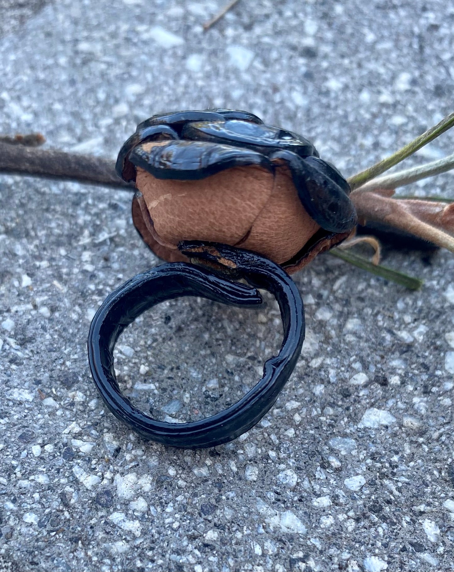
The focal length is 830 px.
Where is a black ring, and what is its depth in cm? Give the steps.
Location: (214, 291)
Endpoints: (108, 406), (285, 272)
Apparent size = √((285 - 108)² + (406 - 272)²) = 222 px
Physical size ≈ 2.3 cm
Depth = focal length · physical size / apparent size = 830 · 2.3 / 222 = 8.6 cm
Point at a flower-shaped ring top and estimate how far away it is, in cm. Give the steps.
Location: (234, 186)
Endpoints: (117, 159), (354, 217)
Apparent size = √((354 - 117)² + (217 - 159)²) = 244 px
Physical size ≈ 2.4 cm
Depth = focal length · physical size / apparent size = 830 · 2.4 / 244 = 8.2 cm
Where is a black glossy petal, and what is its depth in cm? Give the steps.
Location: (194, 159)
Endpoints: (130, 160), (267, 159)
Apparent size = √((267 - 130)² + (160 - 159)²) = 137 px
Physical size ≈ 1.3 cm
Depth = focal length · physical size / apparent size = 830 · 1.3 / 137 = 7.9 cm
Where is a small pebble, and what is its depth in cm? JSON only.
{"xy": [376, 418], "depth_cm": 9.3}
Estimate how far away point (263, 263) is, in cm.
8.6
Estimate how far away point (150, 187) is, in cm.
8.4
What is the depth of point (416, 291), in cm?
10.4
